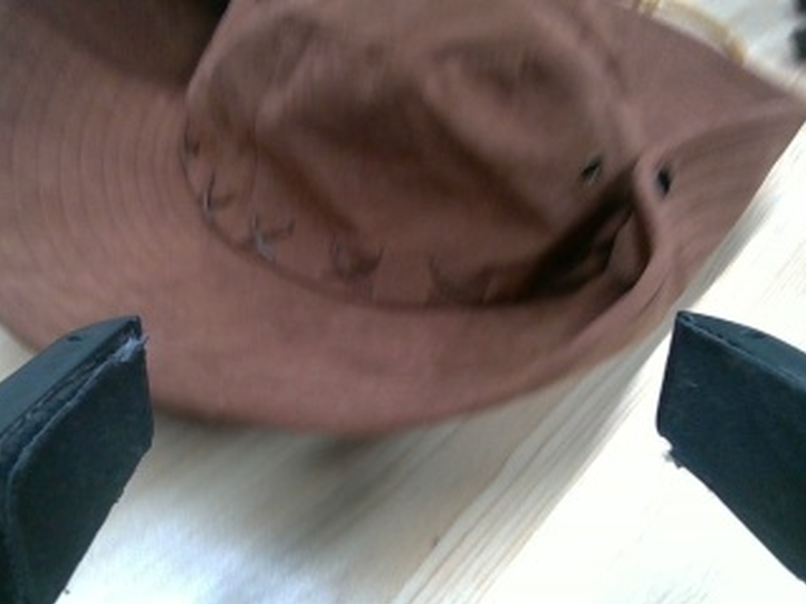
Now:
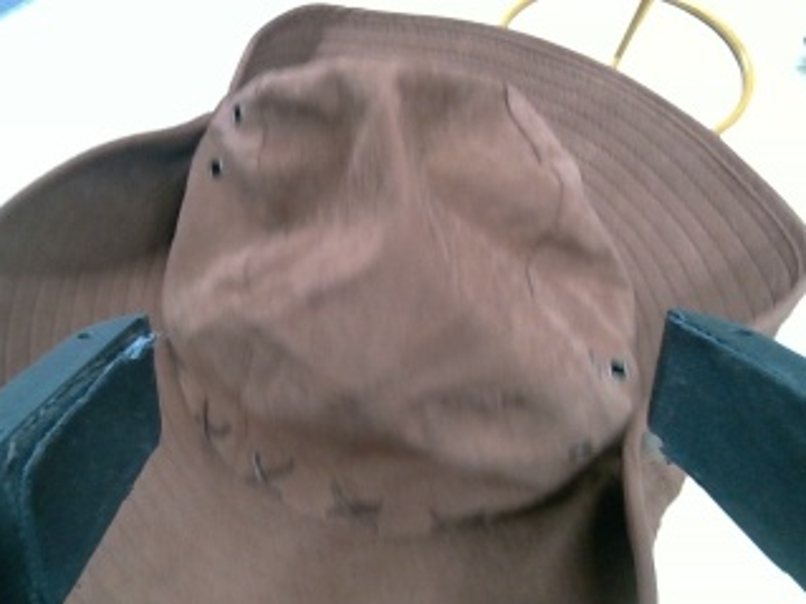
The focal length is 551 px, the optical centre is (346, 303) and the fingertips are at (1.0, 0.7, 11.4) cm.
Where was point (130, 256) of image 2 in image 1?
[162, 75]
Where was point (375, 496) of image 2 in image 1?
[375, 248]
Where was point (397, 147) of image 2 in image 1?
out of view
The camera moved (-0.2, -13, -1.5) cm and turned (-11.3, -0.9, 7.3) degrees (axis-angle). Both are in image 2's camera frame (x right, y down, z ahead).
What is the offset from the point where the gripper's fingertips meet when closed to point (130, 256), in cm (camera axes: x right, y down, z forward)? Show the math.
In image 1: (162, 75)
Lens distortion: small
Without the rotation = (162, 75) rotated by (11.3, 0.9, -7.3) degrees = (115, -35)
Shift in y = -35 − 256 = -291 px
Pixels from centre = -35 − 303 = -338 px
Depth = (focal length × move down − pixels from centre × move ahead) ÷ shift = (551 × (-13) − (-338) × (-1.5)) ÷ (-291) = (-7163 − 507) ÷ (-291) = -7670 ÷ (-291) = 26.4 cm
Right of the camera = (x − centre x) × depth ÷ focal length = (130 − 346) × 26.4 ÷ 551 = -10.3 cm
Down from the camera = (y − centre y) × depth ÷ focal length = (256 − 303) × 26.4 ÷ 551 = -2.3 cm
Offset = (right, down, depth) − fingertips = (-10.3, -2.3, 26.4) − (1.0, 0.7, 11.4) = (-11.3, -3.0, 15.0) cm
If I closed now, would that point be between the fingertips? no
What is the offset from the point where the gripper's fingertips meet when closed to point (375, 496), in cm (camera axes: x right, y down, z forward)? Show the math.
In image 1: (375, 248)
Lens distortion: small
Without the rotation = (375, 248) rotated by (11.3, 0.9, -7.3) degrees = (370, 131)
Shift in y = 131 − 496 = -365 px
Pixels from centre = 131 − 303 = -172 px
Depth = (focal length × move down − pixels from centre × move ahead) ÷ shift = (551 × (-13) − (-172) × (-1.5)) ÷ (-365) = (-7163 − 258) ÷ (-365) = -7421 ÷ (-365) = 20.3 cm
Right of the camera = (x − centre x) × depth ÷ focal length = (375 − 346) × 20.3 ÷ 551 = 1.1 cm
Down from the camera = (y − centre y) × depth ÷ focal length = (496 − 303) × 20.3 ÷ 551 = 7.1 cm
Offset = (right, down, depth) − fingertips = (1.1, 7.1, 20.3) − (1.0, 0.7, 11.4) = (0.1, 6.4, 8.9) cm
If I closed now, would that point be between the fingertips? no
